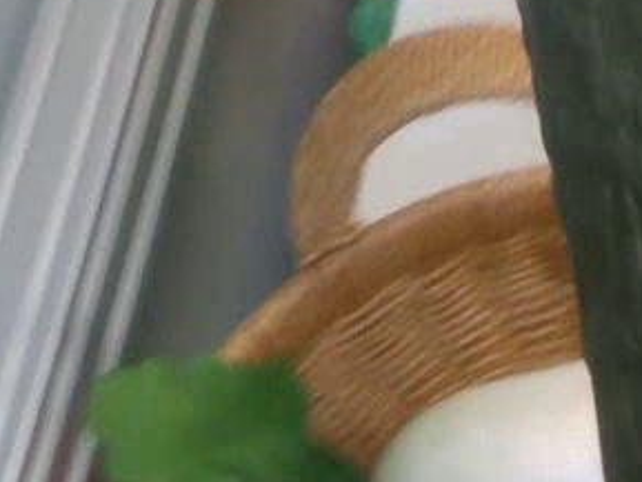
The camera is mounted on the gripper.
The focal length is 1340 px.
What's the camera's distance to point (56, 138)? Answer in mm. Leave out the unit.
622
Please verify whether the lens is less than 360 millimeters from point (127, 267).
no
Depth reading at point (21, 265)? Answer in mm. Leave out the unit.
601
